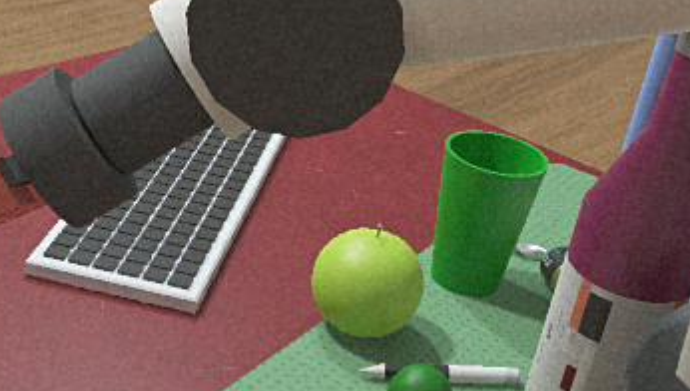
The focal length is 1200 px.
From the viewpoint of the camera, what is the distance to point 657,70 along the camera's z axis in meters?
0.718

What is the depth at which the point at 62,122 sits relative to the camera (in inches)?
22.72

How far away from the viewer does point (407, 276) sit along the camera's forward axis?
83.9 cm

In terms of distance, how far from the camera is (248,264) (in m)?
0.942

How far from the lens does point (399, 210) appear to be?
3.525ft

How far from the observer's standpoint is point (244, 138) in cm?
111.4

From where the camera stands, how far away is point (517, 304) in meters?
0.955
